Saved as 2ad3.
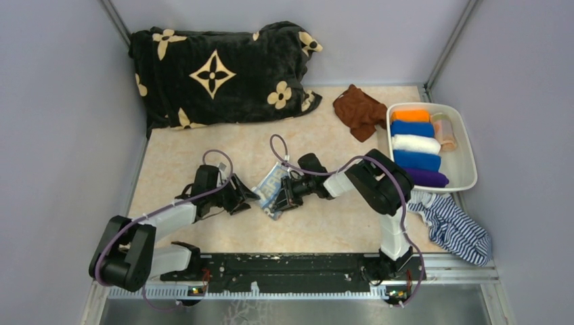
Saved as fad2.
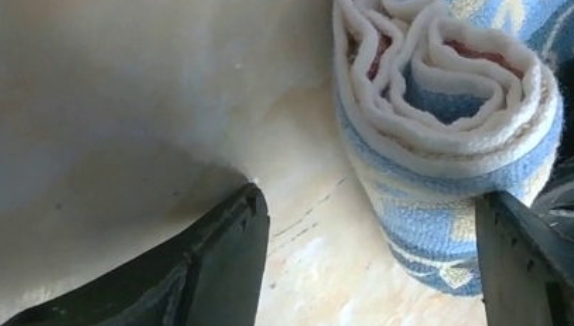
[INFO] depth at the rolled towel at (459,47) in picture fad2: 13.4 cm
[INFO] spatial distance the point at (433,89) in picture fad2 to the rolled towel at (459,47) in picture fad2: 1.2 cm
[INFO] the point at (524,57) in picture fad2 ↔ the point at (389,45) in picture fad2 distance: 3.0 cm
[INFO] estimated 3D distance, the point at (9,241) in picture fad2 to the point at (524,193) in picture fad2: 10.9 cm
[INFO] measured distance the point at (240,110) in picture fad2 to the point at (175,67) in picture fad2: 2.2 cm
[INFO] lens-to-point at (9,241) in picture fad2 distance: 11.6 cm
